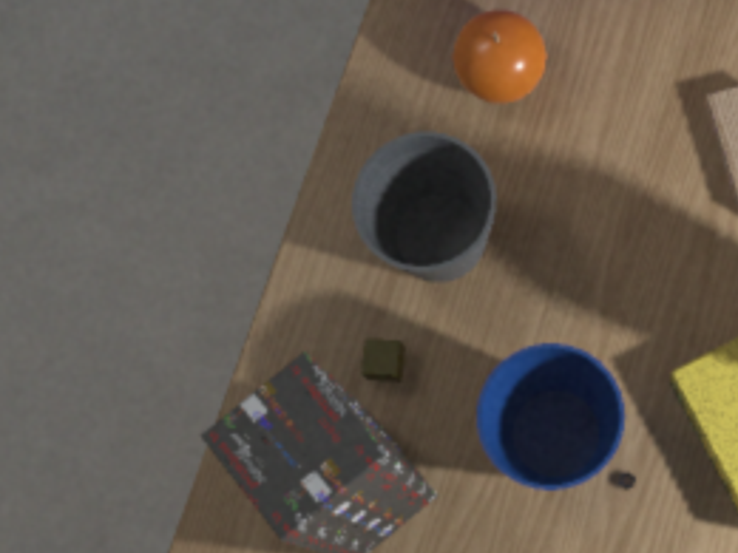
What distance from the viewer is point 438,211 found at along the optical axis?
99.9 centimetres

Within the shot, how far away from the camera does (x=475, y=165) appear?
0.929 meters

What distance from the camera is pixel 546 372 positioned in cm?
92.7

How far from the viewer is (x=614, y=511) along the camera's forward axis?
940mm

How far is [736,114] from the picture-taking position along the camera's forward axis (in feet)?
3.184

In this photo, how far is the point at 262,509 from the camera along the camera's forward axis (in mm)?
751

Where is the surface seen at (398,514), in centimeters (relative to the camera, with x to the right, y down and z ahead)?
(1.8, 14.3, 91.6)

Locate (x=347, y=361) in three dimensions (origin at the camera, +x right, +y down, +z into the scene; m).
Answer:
(-0.014, 0.055, 0.989)

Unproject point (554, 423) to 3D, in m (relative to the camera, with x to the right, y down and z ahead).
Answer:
(0.117, 0.093, 0.955)

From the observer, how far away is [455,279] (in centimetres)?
98.9

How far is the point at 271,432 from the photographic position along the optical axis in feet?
2.490

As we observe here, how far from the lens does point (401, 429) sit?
3.194ft
